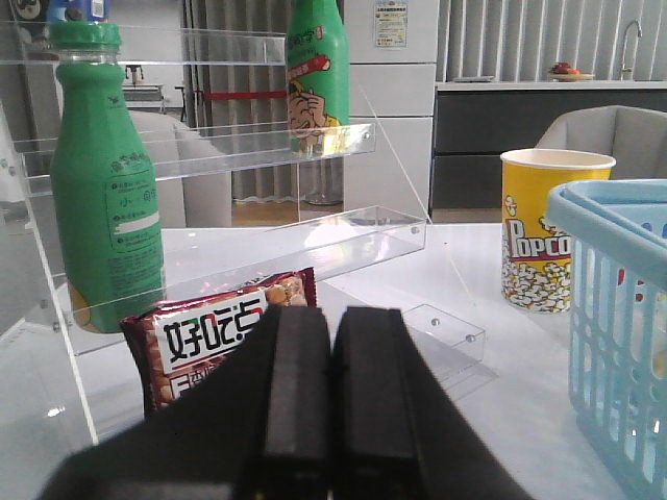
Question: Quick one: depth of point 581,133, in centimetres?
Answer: 167.6 centimetres.

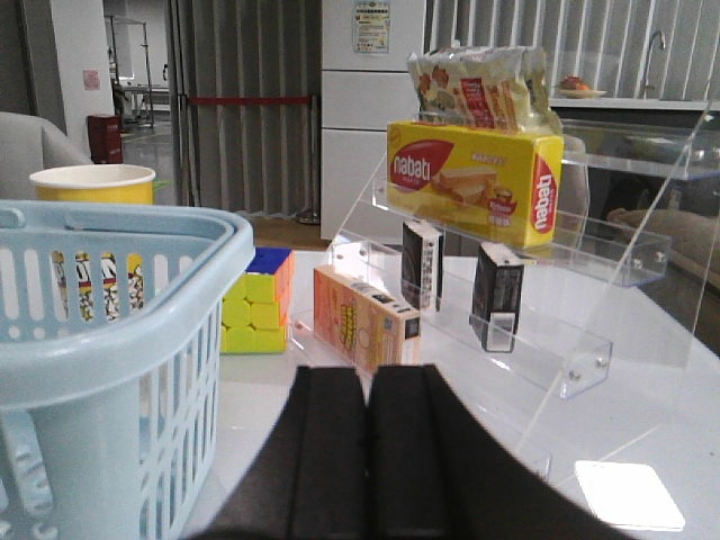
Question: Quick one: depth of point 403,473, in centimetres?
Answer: 8.1 centimetres.

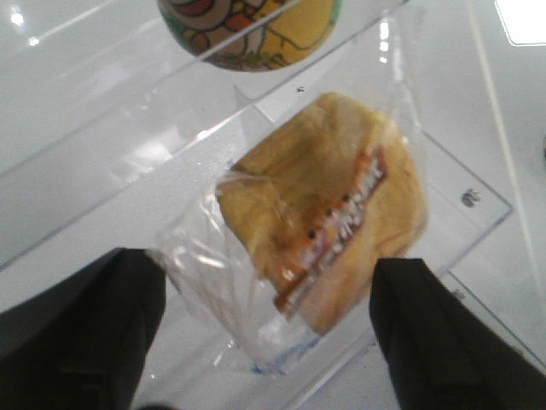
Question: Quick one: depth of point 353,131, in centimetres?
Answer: 15.4 centimetres.

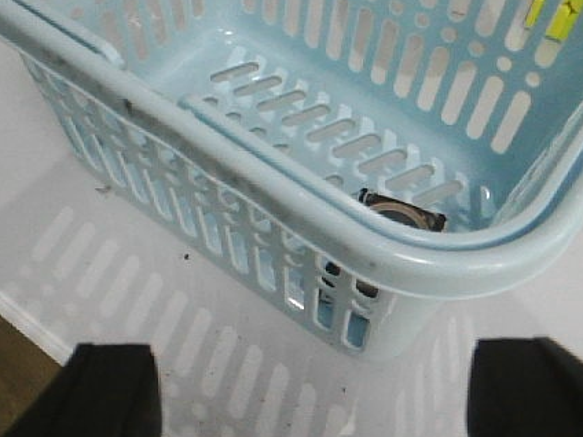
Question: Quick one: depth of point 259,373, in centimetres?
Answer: 38.9 centimetres.

